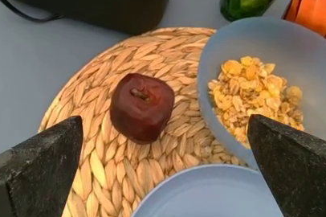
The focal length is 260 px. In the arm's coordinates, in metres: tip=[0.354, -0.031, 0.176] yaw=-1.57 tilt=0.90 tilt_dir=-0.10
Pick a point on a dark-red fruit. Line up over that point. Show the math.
Dark-red fruit: at (141, 107)
Going straight down, the gripper lands at: (136, 192)
Gap right in the image ≈ -0.002 m
Gap up in the image ≈ 0.057 m
Image right, in the arm's axes = (cos(yaw), sin(yaw)) = (cos(-1.57), sin(-1.57)) = (0.001, -1.000)
Image up, in the arm's axes = (-sin(yaw), cos(yaw)) = (1.000, 0.001)
Move = gap right * image right + gap up * image up = -0.002 * (0.001, -1.000) + 0.057 * (1.000, 0.001) = (0.057, 0.002) m
New position = tip + move = (0.354, -0.031) + (0.057, 0.002) = (0.411, -0.029) m
Distance to move = sqrt(0.057^2 + 0.002^2) = 0.057 m
Lined up before the move (within 0.02 m)? 0.057 >= 0.02, so no
